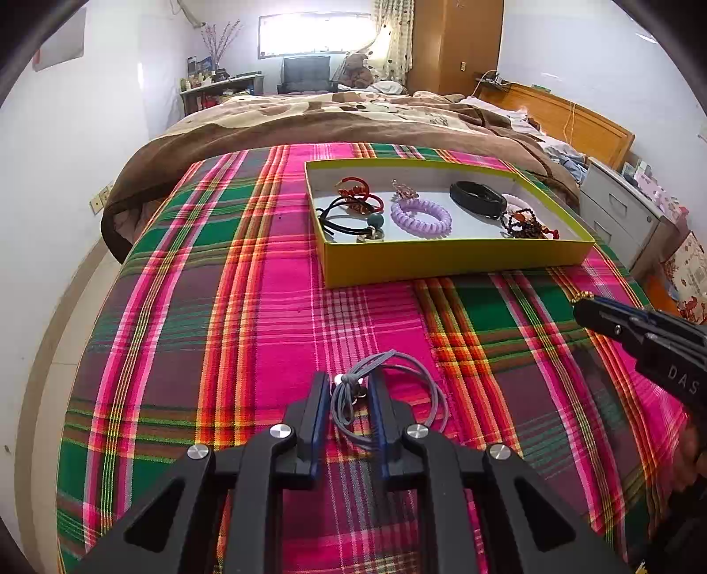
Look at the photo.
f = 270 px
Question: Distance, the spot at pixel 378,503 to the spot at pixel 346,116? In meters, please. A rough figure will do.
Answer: 0.98 meters

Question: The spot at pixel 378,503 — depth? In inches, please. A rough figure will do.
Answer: 4 inches

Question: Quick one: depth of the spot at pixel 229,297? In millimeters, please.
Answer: 162 millimeters

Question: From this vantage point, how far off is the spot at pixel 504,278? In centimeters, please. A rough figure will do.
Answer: 19 centimeters

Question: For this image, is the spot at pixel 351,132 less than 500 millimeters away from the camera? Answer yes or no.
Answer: no

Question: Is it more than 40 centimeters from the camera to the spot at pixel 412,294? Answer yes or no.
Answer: no

